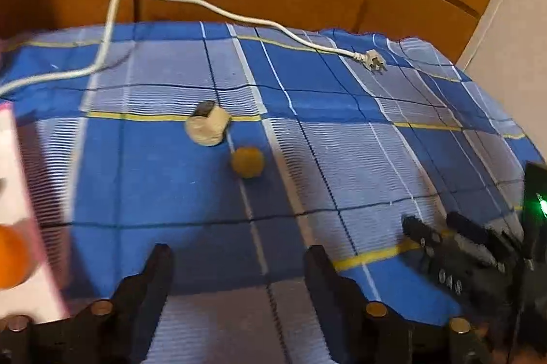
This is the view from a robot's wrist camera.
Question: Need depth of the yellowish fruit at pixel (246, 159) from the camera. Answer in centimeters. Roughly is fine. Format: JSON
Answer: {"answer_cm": 23}

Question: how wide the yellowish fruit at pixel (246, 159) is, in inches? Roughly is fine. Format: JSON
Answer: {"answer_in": 1}

